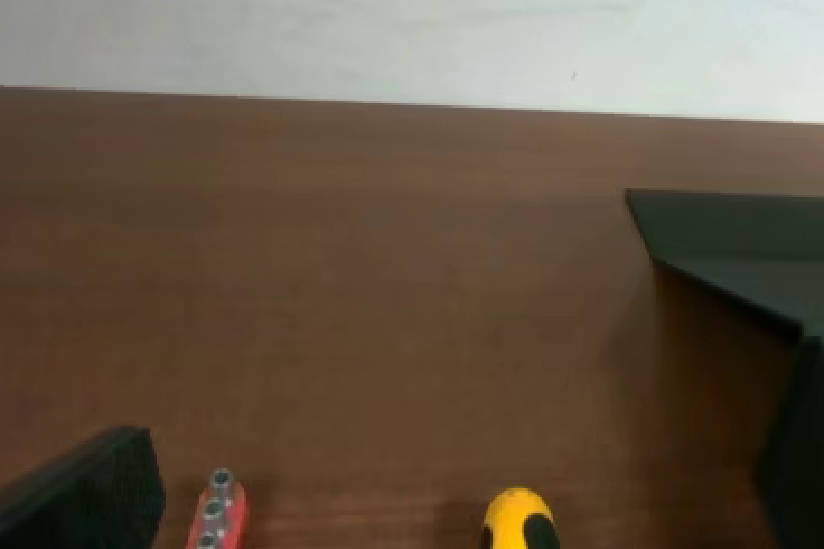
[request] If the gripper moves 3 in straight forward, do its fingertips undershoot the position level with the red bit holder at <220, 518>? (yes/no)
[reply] yes
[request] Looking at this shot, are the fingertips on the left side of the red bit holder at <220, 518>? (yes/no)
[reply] no
